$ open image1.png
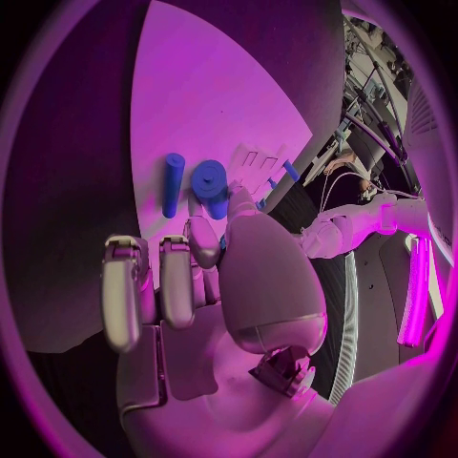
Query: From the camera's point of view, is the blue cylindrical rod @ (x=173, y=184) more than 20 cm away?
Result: no
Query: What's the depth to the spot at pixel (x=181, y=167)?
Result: The depth is 8.1 cm.
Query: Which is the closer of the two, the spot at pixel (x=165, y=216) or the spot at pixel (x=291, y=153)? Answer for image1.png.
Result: The spot at pixel (x=165, y=216) is in front.
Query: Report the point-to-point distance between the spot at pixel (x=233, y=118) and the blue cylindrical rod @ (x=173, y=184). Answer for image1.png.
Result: It comes to 6.9 cm.
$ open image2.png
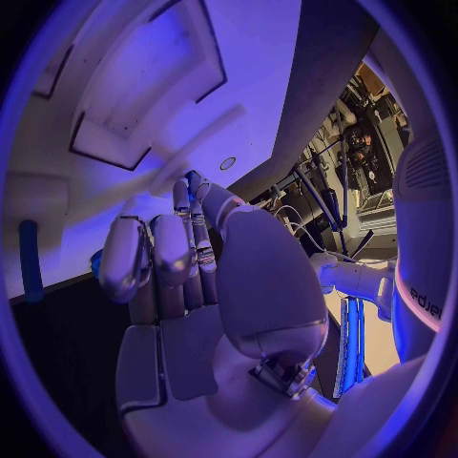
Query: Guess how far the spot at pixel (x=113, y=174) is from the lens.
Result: Roughly 7.3 cm.
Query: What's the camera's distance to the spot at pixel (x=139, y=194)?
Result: Estimated at 11.3 cm.
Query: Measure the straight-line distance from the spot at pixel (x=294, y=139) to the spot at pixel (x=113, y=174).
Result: Somewhere around 29.2 cm.
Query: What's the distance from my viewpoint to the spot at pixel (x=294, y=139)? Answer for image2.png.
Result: The spot at pixel (x=294, y=139) sits about 21.7 cm away.
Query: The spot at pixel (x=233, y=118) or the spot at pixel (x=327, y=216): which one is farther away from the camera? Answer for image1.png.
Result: It's the spot at pixel (x=327, y=216).
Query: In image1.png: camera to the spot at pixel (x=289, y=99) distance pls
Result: 11.5 cm.
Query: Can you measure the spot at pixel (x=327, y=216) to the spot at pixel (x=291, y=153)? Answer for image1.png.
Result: I get 19.8 cm.
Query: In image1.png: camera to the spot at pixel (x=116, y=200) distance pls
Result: 7.9 cm, roughly.
